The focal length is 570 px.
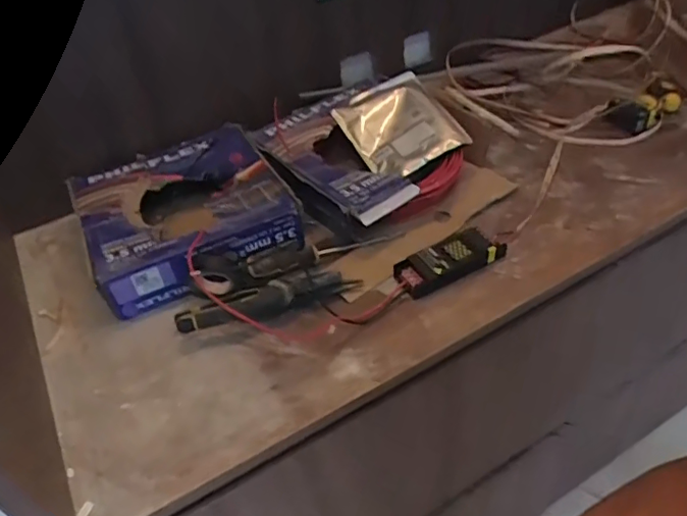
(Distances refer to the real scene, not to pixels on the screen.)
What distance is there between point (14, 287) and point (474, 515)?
2.790ft

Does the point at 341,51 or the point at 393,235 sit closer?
the point at 393,235

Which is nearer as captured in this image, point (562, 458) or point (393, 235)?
point (393, 235)

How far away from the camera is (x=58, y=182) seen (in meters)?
0.876

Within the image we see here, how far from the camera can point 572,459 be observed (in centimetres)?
114.9

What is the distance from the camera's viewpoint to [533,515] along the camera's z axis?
1.197 m

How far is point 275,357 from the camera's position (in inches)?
25.90

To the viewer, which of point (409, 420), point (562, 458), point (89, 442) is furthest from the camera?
point (562, 458)

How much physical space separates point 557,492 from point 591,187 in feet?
2.366

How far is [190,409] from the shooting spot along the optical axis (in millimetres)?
614

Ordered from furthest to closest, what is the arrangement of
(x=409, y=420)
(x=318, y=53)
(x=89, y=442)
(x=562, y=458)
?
(x=562, y=458) > (x=318, y=53) > (x=409, y=420) > (x=89, y=442)

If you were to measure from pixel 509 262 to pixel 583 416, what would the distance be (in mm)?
469

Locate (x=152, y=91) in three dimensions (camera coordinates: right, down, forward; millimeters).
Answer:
(-300, -261, 900)

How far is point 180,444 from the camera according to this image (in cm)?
58.8

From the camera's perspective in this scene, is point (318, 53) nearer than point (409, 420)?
No

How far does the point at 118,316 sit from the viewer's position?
0.719 m

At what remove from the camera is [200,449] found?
0.578 m

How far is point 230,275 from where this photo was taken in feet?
2.342

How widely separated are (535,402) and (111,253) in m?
0.683

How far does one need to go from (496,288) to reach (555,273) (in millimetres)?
78

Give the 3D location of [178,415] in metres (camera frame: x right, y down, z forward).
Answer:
(-0.175, 0.168, 0.611)

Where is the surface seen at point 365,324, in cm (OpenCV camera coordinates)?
(2.6, 7.9, 67.9)

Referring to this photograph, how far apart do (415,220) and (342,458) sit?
1.054 feet
